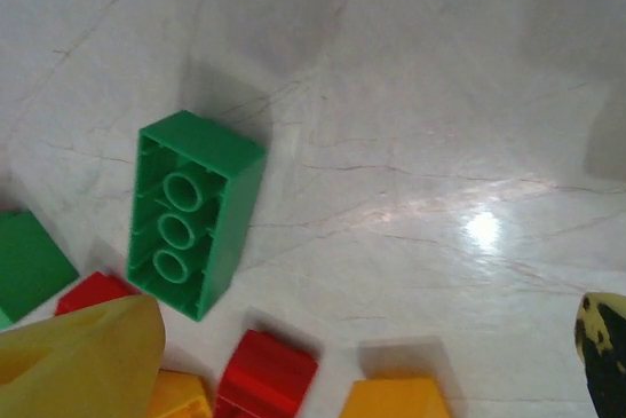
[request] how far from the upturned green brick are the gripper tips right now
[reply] 69 mm
